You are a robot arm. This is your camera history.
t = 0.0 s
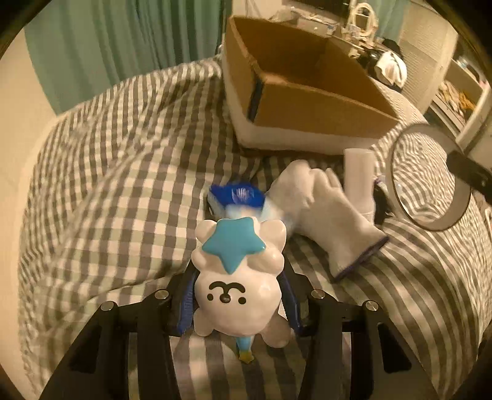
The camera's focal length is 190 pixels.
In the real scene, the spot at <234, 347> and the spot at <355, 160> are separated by 7 in, point to point.
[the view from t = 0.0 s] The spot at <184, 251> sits 6 in from the camera.
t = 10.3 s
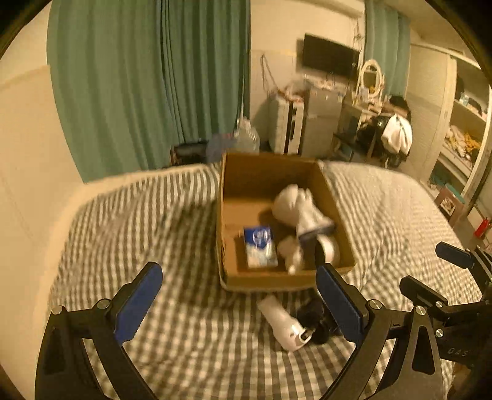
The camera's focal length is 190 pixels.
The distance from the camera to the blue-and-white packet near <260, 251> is 12 in.
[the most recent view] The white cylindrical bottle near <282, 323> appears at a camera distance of 10 in.
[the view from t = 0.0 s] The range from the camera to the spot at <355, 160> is 6 in.
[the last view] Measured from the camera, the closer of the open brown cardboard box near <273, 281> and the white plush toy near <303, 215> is the open brown cardboard box.
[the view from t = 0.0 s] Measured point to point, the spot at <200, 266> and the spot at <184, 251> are 3 in apart.
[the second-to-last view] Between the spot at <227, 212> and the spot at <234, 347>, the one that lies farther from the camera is the spot at <227, 212>.
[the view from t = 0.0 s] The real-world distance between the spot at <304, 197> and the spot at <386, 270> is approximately 4 in.
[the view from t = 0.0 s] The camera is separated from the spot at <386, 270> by 5 in.
